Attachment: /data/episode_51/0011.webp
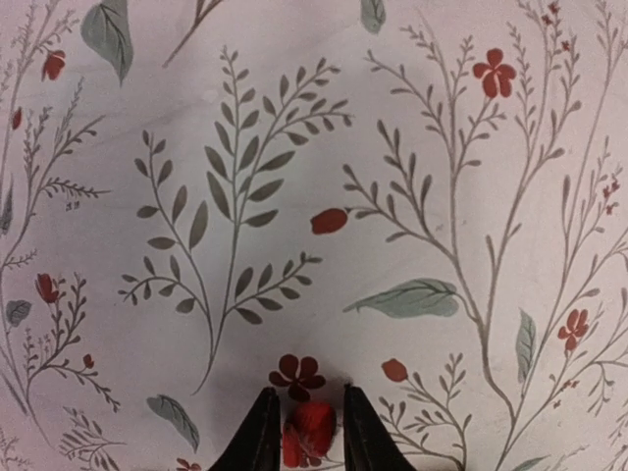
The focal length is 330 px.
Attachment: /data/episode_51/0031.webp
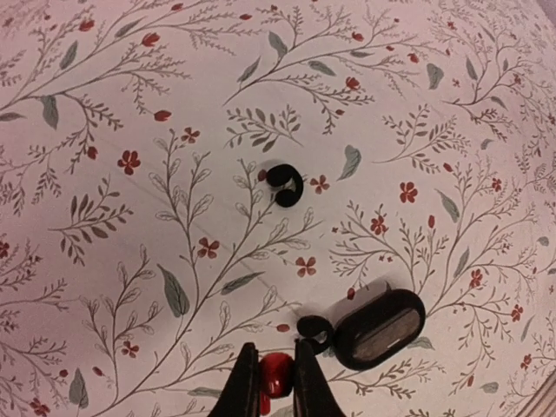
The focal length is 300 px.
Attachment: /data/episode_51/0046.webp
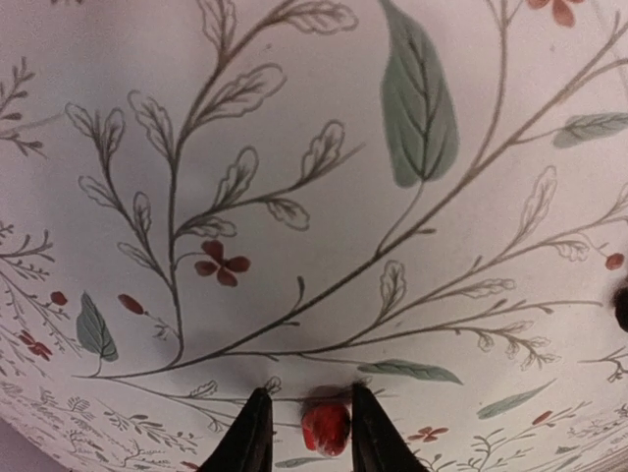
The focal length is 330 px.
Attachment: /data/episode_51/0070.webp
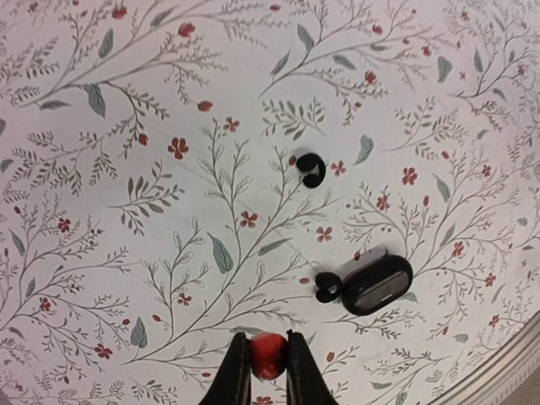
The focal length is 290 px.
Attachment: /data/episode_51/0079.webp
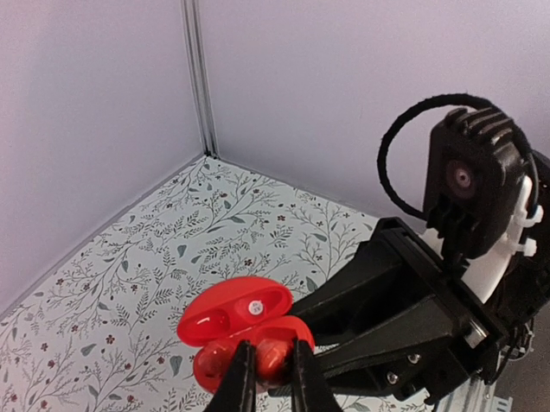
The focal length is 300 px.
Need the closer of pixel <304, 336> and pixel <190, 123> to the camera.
Pixel <304, 336>.

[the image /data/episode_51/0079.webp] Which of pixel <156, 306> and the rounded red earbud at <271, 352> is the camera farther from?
Pixel <156, 306>.

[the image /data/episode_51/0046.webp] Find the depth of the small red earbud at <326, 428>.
About 0.095 m.

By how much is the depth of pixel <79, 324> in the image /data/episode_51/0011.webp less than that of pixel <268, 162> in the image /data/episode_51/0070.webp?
0.129 m.

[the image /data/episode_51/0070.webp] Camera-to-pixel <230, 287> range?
About 0.226 m.

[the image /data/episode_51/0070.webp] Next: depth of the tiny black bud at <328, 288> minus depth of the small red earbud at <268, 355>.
About 0.145 m.

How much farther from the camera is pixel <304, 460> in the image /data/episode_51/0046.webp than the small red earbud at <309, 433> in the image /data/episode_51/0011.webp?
0.034 m.

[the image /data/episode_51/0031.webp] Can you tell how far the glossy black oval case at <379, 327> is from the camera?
About 0.163 m.

